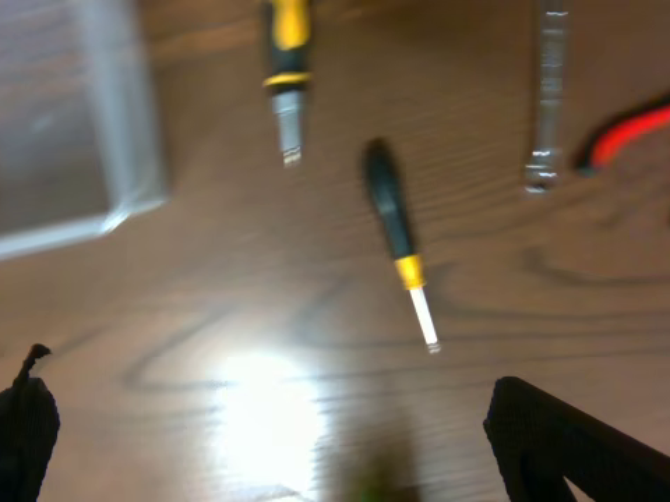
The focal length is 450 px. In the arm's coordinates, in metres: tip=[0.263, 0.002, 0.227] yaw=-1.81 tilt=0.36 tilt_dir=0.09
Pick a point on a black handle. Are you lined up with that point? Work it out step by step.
Black handle: pixel (381, 179)
Where the gripper would land: (309, 268)
Gap right in the image: about 0.049 m
Gap up in the image: about 0.064 m
Image right, in the arm's axes = (cos(yaw), sin(yaw)) = (cos(-1.81), sin(-1.81)) = (-0.237, -0.972)
Image up, in the arm's axes = (-sin(yaw), cos(yaw)) = (0.972, -0.237)
Move = gap right * image right + gap up * image up = 0.049 * (-0.237, -0.972) + 0.064 * (0.972, -0.237) = (0.051, -0.063) m
Goal = tip + move = (0.263, 0.002) + (0.051, -0.063) = (0.314, -0.061) m
Length of the move = sqrt(0.051^2 + (-0.063)^2) = 0.081 m
Lined up (within 0.02 m)? 0.081 >= 0.02, so no
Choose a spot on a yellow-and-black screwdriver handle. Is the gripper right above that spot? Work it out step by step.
Yellow-and-black screwdriver handle: pixel (279, 39)
Where the gripper would land: (309, 268)
Gap right in the image: about -0.019 m
Gap up in the image: about 0.152 m
Image right, in the arm's axes = (cos(yaw), sin(yaw)) = (cos(-1.81), sin(-1.81)) = (-0.237, -0.972)
Image up, in the arm's axes = (-sin(yaw), cos(yaw)) = (0.972, -0.237)
Move = gap right * image right + gap up * image up = -0.019 * (-0.237, -0.972) + 0.152 * (0.972, -0.237) = (0.152, -0.018) m
Goal = tip + move = (0.263, 0.002) + (0.152, -0.018) = (0.415, -0.016) m
Length of the move = sqrt(0.152^2 + (-0.018)^2) = 0.153 m
Lined up (within 0.02 m)? 0.153 >= 0.02, so no
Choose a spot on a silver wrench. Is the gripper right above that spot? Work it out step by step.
Silver wrench: pixel (540, 173)
Where the gripper would land: (309, 268)
Gap right in the image: about 0.155 m
Gap up in the image: about 0.069 m
Image right, in the arm's axes = (cos(yaw), sin(yaw)) = (cos(-1.81), sin(-1.81)) = (-0.237, -0.972)
Image up, in the arm's axes = (-sin(yaw), cos(yaw)) = (0.972, -0.237)
Move = gap right * image right + gap up * image up = 0.155 * (-0.237, -0.972) + 0.069 * (0.972, -0.237) = (0.030, -0.167) m
Goal = tip + move = (0.263, 0.002) + (0.030, -0.167) = (0.293, -0.165) m
Length of the move = sqrt(0.030^2 + (-0.167)^2) = 0.170 m
Lined up (within 0.02 m)? 0.170 >= 0.02, so no
